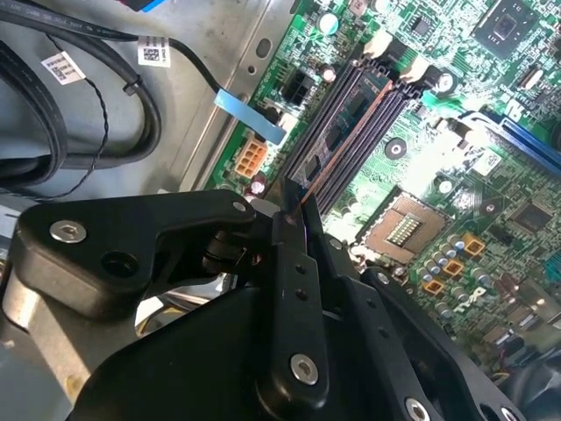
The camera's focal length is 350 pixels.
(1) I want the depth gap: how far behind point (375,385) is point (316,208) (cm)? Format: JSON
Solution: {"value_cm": 7.5}
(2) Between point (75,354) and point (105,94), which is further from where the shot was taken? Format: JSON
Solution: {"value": "point (105,94)"}
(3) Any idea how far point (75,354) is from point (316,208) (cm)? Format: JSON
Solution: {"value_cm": 9.9}
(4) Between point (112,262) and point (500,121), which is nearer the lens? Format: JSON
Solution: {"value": "point (112,262)"}
